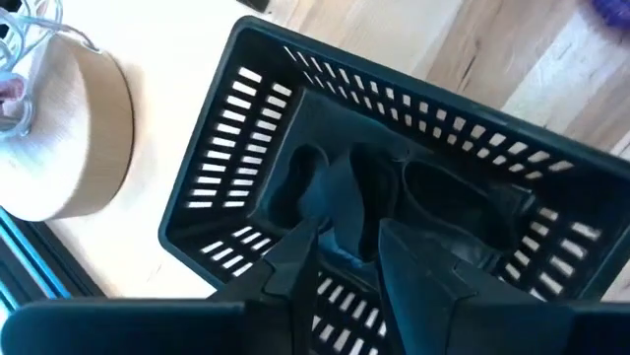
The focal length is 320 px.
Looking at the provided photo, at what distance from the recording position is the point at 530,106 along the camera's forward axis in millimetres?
140

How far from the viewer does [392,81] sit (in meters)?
0.11

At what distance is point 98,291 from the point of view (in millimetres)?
251

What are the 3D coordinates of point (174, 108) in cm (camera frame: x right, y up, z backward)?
(-9.7, 4.9, -21.7)

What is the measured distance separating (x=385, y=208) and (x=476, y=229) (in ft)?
0.13

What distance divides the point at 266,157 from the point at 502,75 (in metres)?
0.12

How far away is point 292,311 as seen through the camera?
6.1 centimetres

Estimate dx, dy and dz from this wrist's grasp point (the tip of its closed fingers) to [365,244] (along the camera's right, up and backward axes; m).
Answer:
(0.012, -0.010, -0.038)

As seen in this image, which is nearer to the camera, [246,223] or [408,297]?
[408,297]

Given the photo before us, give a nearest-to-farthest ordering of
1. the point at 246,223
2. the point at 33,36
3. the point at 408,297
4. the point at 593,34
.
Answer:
the point at 408,297 → the point at 593,34 → the point at 246,223 → the point at 33,36

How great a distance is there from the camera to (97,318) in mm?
36

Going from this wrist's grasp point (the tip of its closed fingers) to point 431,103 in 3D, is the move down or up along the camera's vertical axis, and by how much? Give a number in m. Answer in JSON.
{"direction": "up", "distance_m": 0.045}

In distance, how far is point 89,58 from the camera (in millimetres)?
214

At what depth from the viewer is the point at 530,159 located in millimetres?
111

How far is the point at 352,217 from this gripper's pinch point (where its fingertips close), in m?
0.04

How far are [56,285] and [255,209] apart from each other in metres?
0.19

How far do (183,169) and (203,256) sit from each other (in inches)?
1.66

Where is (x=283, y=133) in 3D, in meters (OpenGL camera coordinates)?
(-0.019, 0.026, -0.182)

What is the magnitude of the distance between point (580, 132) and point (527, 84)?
30 mm

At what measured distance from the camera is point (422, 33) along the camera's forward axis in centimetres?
15.6

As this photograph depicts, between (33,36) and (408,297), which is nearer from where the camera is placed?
(408,297)

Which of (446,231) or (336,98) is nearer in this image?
(446,231)

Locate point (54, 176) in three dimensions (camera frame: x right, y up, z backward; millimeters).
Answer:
(-179, 3, -215)

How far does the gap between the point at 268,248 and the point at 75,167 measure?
0.14m

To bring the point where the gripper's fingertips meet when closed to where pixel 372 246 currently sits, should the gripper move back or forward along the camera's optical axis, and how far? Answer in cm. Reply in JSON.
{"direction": "forward", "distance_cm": 3.9}

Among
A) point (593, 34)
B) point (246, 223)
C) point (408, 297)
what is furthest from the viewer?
point (246, 223)

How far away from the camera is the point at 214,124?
14.5 centimetres
